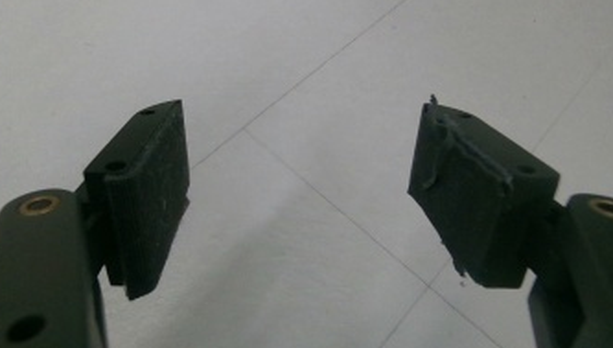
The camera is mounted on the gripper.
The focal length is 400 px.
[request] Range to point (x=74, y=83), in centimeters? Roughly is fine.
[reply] roughly 17 centimeters
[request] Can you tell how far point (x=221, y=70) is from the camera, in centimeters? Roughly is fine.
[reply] roughly 18 centimeters
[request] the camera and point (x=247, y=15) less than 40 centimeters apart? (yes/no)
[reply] yes
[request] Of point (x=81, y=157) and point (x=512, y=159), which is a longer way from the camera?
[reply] point (x=81, y=157)
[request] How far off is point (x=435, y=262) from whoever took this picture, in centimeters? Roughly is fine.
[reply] roughly 14 centimeters
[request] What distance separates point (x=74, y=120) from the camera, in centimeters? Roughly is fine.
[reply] roughly 16 centimeters
